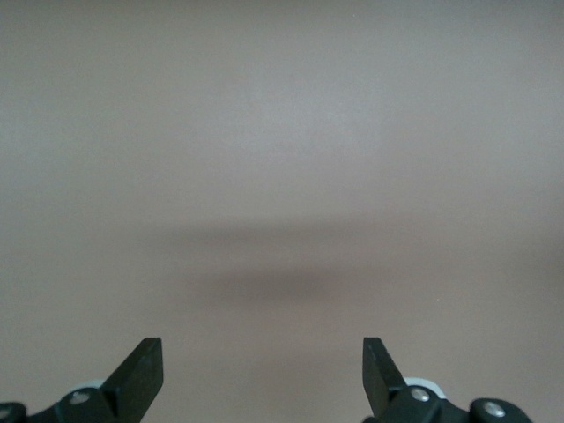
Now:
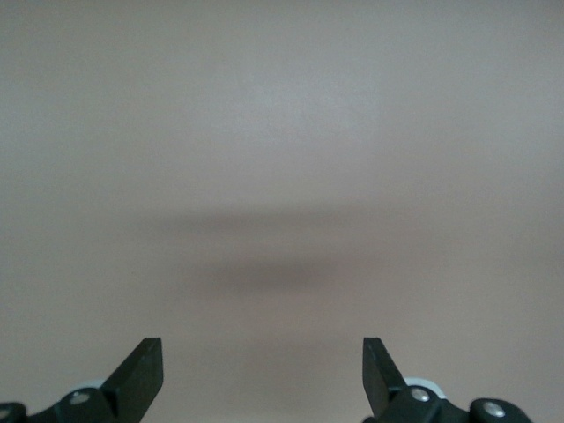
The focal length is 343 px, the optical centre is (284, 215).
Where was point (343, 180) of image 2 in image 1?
[346, 193]
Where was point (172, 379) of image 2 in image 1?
[177, 387]
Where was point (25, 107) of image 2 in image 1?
[44, 122]
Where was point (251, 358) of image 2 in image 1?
[255, 367]
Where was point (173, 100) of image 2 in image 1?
[184, 116]
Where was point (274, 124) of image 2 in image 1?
[280, 139]
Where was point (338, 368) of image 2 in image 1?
[341, 379]
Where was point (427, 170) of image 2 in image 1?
[429, 184]
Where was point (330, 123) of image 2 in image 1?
[334, 139]
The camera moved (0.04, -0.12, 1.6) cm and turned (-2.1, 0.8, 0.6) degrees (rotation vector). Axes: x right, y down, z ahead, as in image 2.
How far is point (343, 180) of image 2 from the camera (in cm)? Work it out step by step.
Same point in image 1: (346, 193)
Lens distortion: small
Corrected for the turn = (346, 193) rotated by (2.1, -0.8, -0.6) degrees = (341, 180)
Disparity in x = 341 - 343 = -2 px, too small to triangulate
Depth by eye ≈ 49.7 cm
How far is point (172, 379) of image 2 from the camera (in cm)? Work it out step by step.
Same point in image 1: (177, 387)
Lens distortion: small
Corrected for the turn = (177, 387) rotated by (2.1, -0.8, -0.6) degrees = (175, 373)
Disparity in y = 373 - 379 = -6 px, too small to triangulate
Depth by eye ≈ 54.3 cm
